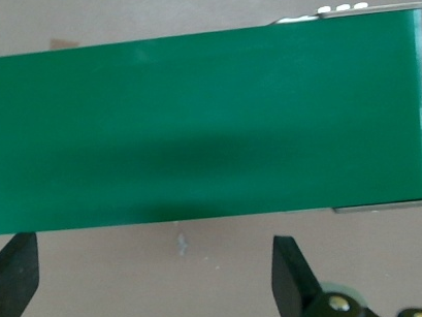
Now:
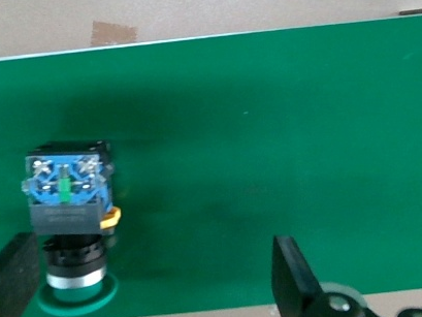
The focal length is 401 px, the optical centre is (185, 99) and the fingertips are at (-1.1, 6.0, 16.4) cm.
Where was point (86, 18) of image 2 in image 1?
[45, 36]
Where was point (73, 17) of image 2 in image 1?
[37, 36]
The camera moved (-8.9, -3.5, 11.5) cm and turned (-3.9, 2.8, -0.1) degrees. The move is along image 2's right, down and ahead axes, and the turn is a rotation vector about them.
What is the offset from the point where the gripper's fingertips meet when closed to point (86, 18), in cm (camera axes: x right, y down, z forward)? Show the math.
Same point in image 1: (45, 36)
Lens distortion: small
Without the rotation = (45, 36) rotated by (3.9, -2.8, 0.1) degrees = (21, 6)
Parallax in x = 21 - 86 = -65 px
Pixels from centre = 21 - 185 = -164 px
Depth = (focal length * move right - pixels from centre * move ahead) / parallax = (401 * (-8.9) - (-164) * 11.5) / (-65) = (-3568.9 - (-1886)) / (-65) = -1682.9 / (-65) = 25.9 cm
Right of the camera = (x - centre x) * depth / focal length = (86 - 185) * 25.9 / 401 = -6.4 cm
Down from the camera = (y - centre y) * depth / focal length = (18 - 99) * 25.9 / 401 = -5.2 cm
Offset = (right, down, depth) - fingertips = (-6.4, -5.2, 25.9) - (-1.1, 6.0, 16.4) = (-5.3, -11.2, 9.5) cm
If I closed now, would that point be between the fingertips? no
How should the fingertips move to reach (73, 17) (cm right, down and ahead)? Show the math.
Same point in image 1: (37, 36)
Lens distortion: small
Without the rotation = (37, 36) rotated by (3.9, -2.8, 0.1) degrees = (12, 6)
Parallax in x = 12 - 73 = -61 px
Pixels from centre = 12 - 185 = -173 px
Depth = (focal length * move right - pixels from centre * move ahead) / parallax = (401 * (-8.9) - (-173) * 11.5) / (-61) = (-3568.9 - (-1989.5)) / (-61) = -1579.4 / (-61) = 25.9 cm
Right of the camera = (x - centre x) * depth / focal length = (73 - 185) * 25.9 / 401 = -7.2 cm
Down from the camera = (y - centre y) * depth / focal length = (17 - 99) * 25.9 / 401 = -5.3 cm
Offset = (right, down, depth) - fingertips = (-7.2, -5.3, 25.9) - (-1.1, 6.0, 16.4) = (-6.1, -11.3, 9.5) cm
If I closed now, would that point be between the fingertips? no
